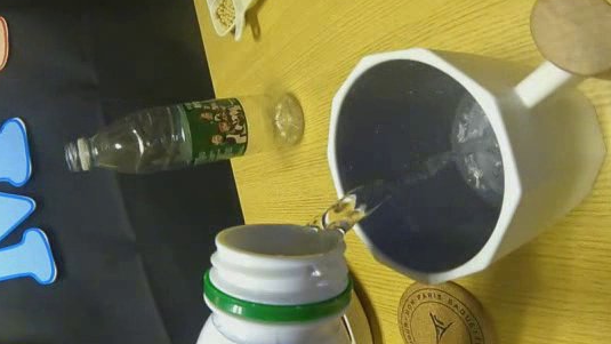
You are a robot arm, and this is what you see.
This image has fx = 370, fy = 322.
Which is the far one, the spot at pixel 391,253 or the round cork coaster located at 442,330?

the round cork coaster located at 442,330

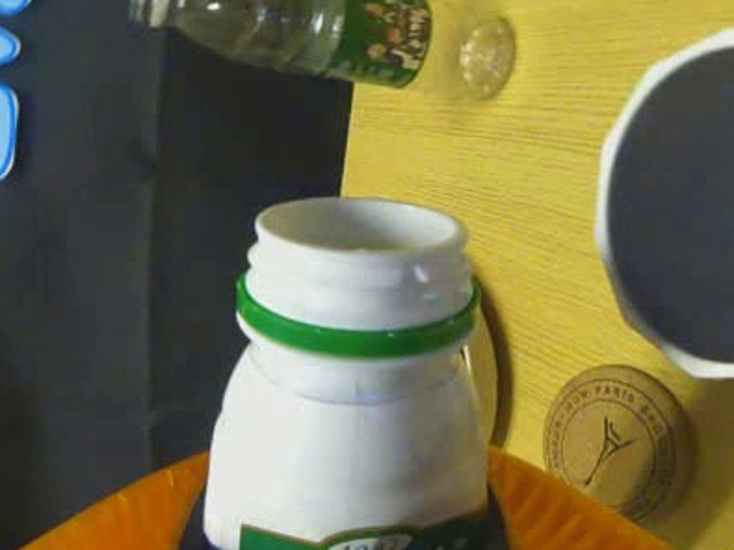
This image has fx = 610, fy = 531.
Which is the far one, the spot at pixel 476,207 or the spot at pixel 617,469?

the spot at pixel 476,207

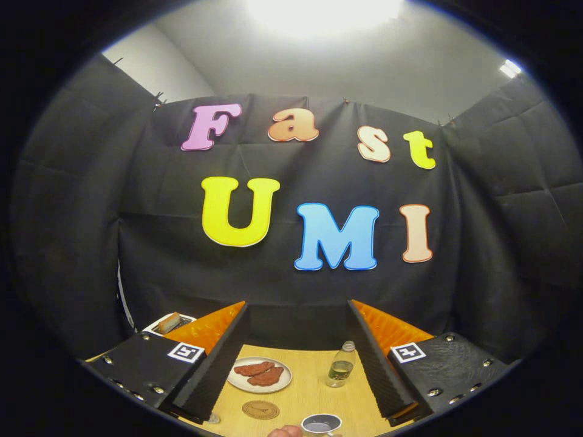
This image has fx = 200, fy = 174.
Which is the far one, the spot at pixel 255,351 or the toaster located at 170,324?

the spot at pixel 255,351

